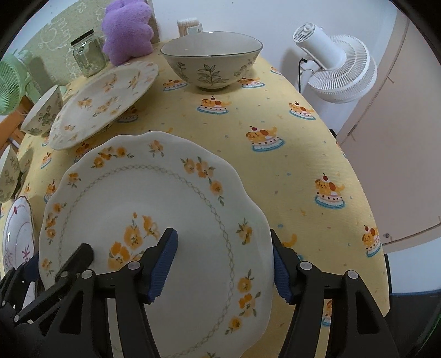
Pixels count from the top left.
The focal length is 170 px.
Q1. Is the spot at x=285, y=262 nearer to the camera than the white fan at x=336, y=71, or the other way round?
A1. the spot at x=285, y=262

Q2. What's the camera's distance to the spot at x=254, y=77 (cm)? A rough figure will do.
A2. 22 centimetres

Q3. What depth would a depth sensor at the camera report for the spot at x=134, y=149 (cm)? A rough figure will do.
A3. 13 centimetres

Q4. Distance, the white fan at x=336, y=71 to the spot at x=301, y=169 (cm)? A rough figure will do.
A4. 46 centimetres

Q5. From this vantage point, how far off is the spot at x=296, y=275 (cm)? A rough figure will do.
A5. 7 centimetres

